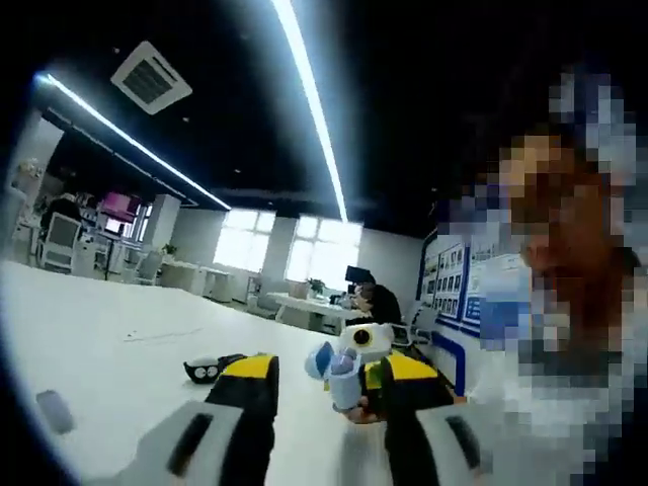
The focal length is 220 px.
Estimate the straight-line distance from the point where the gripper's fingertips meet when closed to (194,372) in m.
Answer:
0.304

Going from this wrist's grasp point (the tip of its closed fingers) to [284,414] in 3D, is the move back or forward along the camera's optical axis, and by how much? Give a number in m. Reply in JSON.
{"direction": "forward", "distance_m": 0.147}

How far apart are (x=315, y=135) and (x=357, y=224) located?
2.989 metres

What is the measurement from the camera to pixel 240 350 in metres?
0.503

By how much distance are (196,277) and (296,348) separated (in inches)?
149.53

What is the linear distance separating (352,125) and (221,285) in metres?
4.502

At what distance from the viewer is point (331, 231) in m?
5.342

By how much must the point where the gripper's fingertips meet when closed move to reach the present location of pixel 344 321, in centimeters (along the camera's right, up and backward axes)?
(17.4, -65.4, -213.9)

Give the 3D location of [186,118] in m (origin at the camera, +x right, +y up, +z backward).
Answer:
(-1.978, 1.920, -2.003)

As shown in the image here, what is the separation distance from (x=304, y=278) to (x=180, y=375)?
486.0 centimetres

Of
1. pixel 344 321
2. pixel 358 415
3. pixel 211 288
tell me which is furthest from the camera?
pixel 211 288

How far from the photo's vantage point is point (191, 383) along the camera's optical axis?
269 mm

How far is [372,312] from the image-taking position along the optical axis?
7.978 ft

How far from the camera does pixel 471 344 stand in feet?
5.917

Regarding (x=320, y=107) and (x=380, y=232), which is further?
(x=380, y=232)

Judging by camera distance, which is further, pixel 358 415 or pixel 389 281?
pixel 389 281

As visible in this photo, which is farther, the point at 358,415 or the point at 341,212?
the point at 341,212

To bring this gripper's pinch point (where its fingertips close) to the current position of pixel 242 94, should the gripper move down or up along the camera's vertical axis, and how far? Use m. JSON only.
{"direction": "up", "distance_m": 1.867}

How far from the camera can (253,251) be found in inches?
213.25

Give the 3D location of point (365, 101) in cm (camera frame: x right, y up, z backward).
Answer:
(37.9, 163.9, -179.8)

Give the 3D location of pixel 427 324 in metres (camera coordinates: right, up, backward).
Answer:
(1.687, -1.153, -3.251)

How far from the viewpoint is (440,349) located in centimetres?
254.3

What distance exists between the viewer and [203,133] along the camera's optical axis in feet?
7.842

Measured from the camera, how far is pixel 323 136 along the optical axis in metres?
2.144

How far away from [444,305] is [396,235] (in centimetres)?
259.7

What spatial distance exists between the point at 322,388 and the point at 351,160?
3047 mm

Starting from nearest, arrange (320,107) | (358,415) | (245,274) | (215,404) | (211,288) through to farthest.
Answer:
(215,404) < (358,415) < (320,107) < (211,288) < (245,274)
